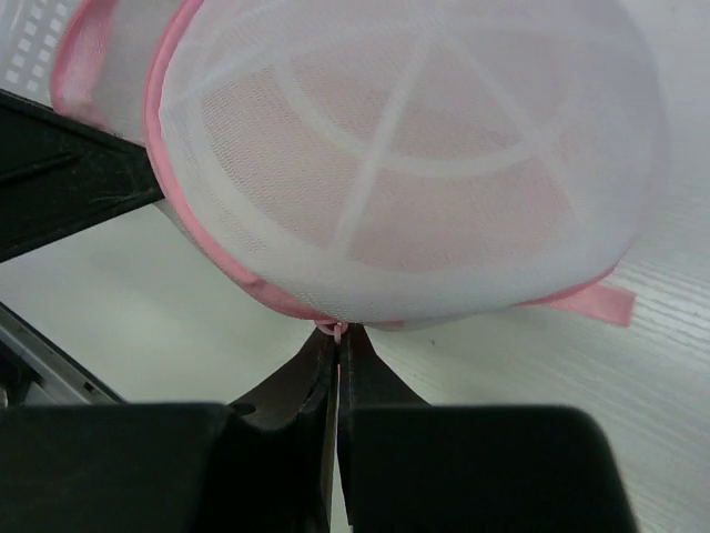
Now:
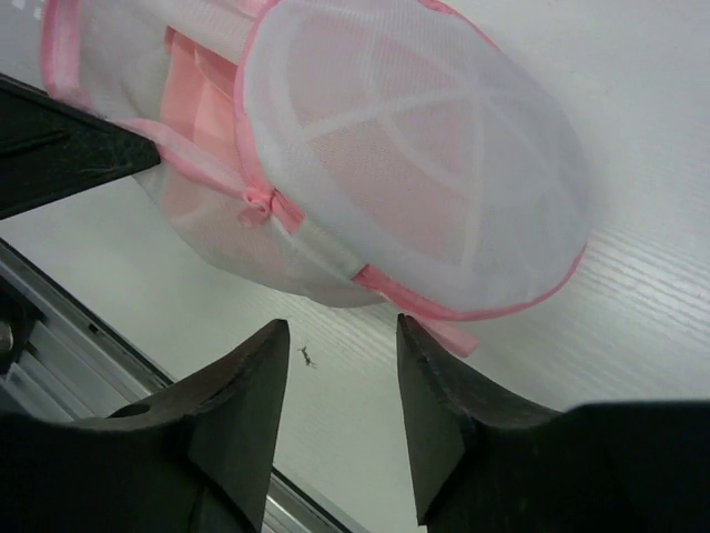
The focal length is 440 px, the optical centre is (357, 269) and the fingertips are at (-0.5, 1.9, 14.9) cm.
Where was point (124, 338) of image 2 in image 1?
[120, 396]
